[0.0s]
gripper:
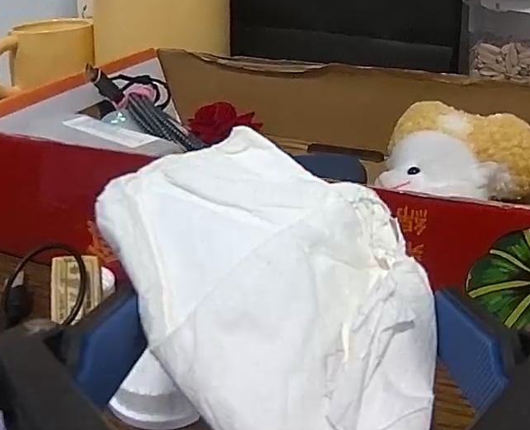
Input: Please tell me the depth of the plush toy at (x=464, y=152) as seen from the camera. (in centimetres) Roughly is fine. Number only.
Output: 33
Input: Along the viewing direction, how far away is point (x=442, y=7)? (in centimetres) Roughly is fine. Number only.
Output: 56
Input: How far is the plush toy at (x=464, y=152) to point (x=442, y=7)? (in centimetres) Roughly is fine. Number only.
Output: 30
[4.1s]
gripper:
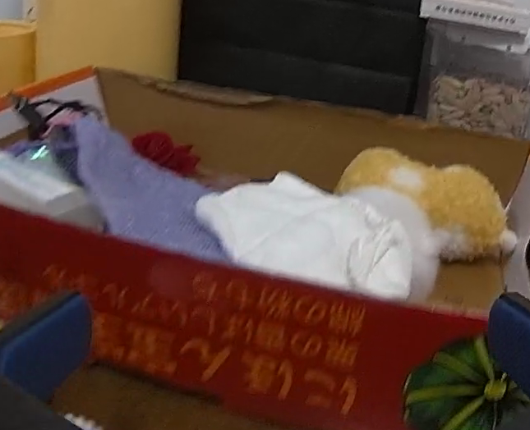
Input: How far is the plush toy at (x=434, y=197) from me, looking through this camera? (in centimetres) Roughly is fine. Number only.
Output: 33
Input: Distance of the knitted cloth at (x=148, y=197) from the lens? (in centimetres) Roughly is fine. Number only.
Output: 29
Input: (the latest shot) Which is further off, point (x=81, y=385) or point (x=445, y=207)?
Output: point (x=445, y=207)
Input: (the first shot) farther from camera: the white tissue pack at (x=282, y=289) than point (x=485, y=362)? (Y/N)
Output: Y
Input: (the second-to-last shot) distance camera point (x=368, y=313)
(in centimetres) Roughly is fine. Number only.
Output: 13
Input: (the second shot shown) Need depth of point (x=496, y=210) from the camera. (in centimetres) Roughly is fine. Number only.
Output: 34
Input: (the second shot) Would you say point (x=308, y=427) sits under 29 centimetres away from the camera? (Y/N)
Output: Y
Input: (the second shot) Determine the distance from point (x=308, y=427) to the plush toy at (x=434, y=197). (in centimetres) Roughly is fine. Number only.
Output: 16
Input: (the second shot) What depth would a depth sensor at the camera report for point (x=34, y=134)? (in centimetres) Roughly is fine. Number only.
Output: 33
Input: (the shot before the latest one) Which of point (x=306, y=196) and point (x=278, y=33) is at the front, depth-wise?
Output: point (x=306, y=196)
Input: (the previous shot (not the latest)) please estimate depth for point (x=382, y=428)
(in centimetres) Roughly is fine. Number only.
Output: 12
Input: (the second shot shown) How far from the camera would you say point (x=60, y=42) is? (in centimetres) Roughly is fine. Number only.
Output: 51
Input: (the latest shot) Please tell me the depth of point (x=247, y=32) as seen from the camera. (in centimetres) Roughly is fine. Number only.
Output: 60
